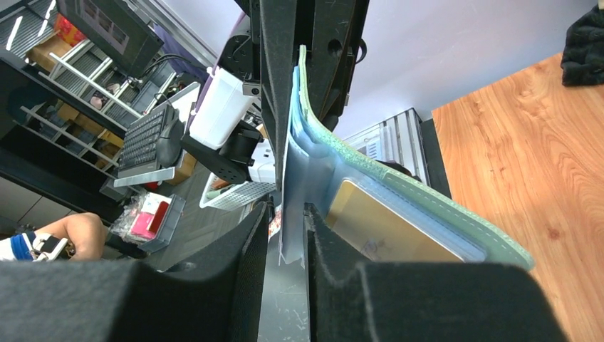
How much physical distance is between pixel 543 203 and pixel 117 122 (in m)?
4.63

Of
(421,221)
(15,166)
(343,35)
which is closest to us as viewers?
(421,221)

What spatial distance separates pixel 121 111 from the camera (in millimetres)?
3993

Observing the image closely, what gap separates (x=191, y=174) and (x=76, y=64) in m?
1.90

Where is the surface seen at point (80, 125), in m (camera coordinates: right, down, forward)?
(-3.001, -0.598, 4.174)

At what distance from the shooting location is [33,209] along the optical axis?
3.39m

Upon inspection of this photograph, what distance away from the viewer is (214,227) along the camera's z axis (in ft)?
9.28

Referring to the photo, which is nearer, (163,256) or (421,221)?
(421,221)

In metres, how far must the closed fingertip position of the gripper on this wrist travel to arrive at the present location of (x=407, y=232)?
0.06

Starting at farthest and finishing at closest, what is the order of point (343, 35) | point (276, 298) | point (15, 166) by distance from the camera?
point (15, 166) > point (276, 298) > point (343, 35)

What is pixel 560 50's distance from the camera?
583mm

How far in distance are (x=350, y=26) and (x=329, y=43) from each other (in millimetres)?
19

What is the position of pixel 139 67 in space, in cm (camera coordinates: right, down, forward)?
(-34.8, -22.2, 66.3)

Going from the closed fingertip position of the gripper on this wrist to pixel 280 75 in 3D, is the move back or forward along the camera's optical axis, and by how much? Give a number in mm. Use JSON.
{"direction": "forward", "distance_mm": 19}

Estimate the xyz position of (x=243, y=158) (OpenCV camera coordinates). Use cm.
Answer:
(-8.9, -1.7, 49.6)

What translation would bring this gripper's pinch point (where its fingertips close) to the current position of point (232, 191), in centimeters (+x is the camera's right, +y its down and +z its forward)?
(-19.2, 4.6, 76.0)

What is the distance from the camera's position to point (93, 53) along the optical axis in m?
3.89

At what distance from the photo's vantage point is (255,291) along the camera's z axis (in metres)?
0.10

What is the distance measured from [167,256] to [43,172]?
2010 millimetres

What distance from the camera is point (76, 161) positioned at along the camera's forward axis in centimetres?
410.7

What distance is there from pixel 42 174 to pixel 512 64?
4.64m

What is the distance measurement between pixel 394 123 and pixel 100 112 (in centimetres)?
425.9

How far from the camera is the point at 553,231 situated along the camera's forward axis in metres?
0.41

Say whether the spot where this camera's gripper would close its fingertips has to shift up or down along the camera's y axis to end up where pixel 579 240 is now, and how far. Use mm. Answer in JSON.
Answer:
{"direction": "down", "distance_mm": 71}

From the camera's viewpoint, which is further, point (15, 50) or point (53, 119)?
point (53, 119)

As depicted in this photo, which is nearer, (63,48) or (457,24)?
(457,24)

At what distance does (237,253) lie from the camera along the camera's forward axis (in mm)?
84
